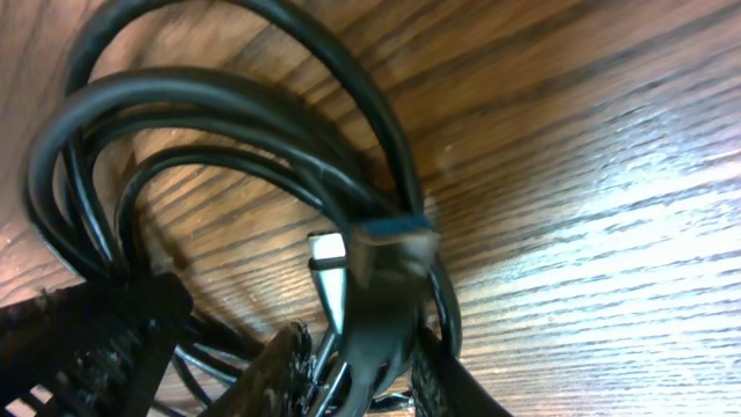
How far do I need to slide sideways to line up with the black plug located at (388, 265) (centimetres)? 0.4 cm right
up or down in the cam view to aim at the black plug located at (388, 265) up
